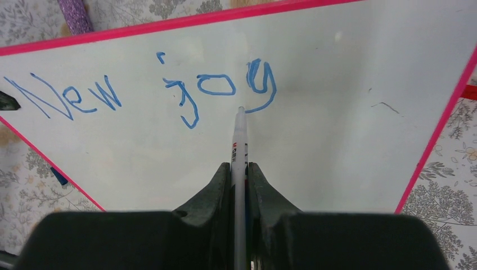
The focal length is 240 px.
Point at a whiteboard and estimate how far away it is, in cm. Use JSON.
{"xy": [365, 59], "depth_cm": 16.3}
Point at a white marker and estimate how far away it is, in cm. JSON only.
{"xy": [239, 139], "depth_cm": 14.0}
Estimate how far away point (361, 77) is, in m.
0.17
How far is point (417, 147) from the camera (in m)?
0.21
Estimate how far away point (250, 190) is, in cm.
9.6
